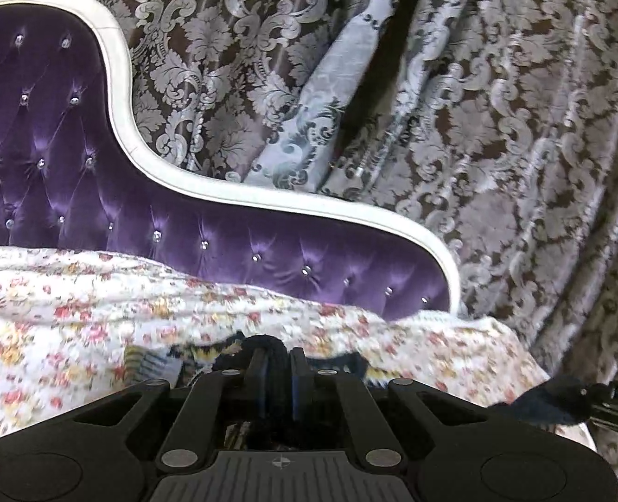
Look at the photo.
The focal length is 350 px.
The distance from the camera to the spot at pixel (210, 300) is 493 mm.
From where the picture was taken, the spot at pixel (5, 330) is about 262 mm away.
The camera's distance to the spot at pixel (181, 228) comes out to 574 mm.
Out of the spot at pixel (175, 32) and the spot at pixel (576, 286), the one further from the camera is the spot at pixel (576, 286).
